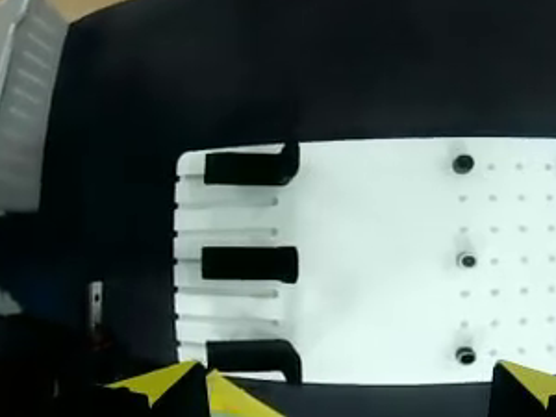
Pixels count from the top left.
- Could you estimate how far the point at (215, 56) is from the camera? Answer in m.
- about 0.298 m
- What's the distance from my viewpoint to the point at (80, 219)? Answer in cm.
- about 32.1 cm
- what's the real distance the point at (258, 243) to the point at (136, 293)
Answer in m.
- about 0.114 m
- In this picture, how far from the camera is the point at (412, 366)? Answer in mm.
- about 222 mm
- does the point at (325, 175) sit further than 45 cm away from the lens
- no
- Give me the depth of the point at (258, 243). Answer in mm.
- about 260 mm
